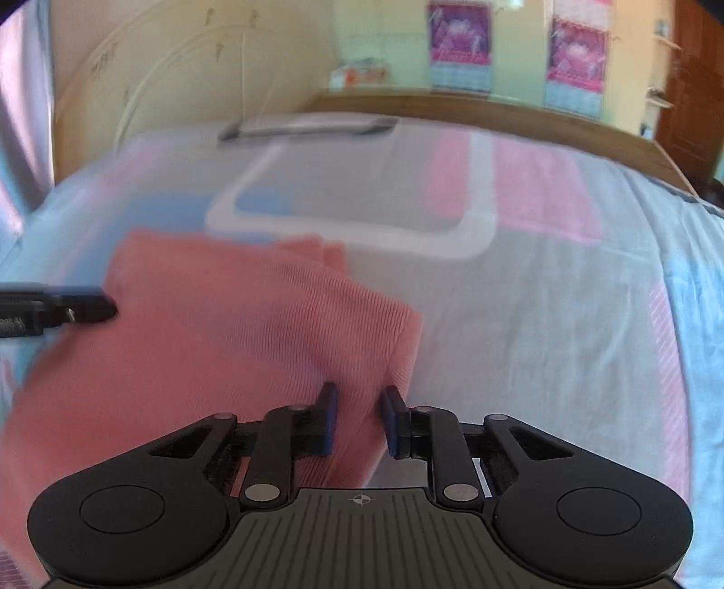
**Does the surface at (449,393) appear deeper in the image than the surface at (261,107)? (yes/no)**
No

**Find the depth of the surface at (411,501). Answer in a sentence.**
The surface at (411,501) is at a depth of 0.057 m.

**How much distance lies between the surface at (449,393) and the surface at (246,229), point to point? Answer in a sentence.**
Going straight from the surface at (449,393) to the surface at (246,229) covers 0.196 m.

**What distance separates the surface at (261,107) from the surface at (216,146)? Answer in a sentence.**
Between the surface at (261,107) and the surface at (216,146), the distance is 1.129 m.

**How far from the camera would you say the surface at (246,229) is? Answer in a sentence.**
Along the camera's viewing axis, the surface at (246,229) is 0.251 m out.

